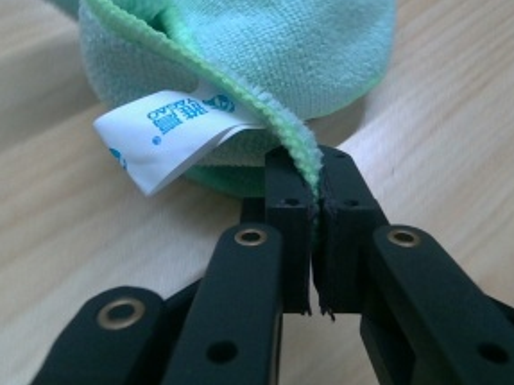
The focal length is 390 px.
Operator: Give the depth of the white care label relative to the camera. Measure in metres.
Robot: Roughly 0.099 meters.
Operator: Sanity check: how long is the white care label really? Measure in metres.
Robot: Probably 0.033 meters.
